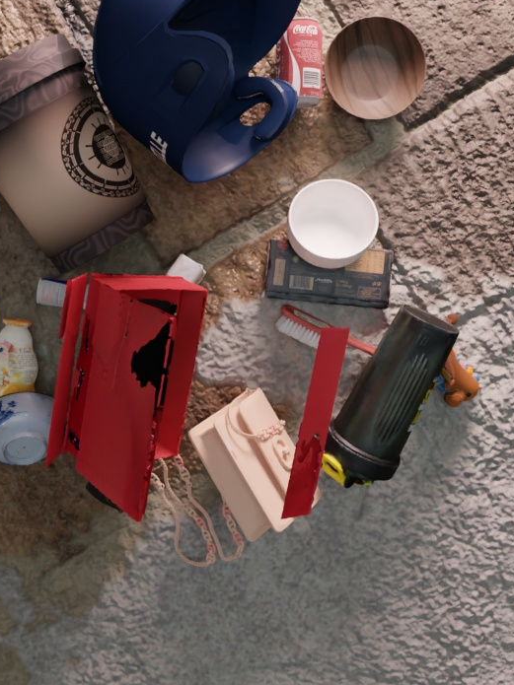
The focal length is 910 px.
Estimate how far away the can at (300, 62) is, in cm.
106.5
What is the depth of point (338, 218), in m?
1.043
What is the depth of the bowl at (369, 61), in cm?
107.3
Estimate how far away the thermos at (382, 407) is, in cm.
105.6
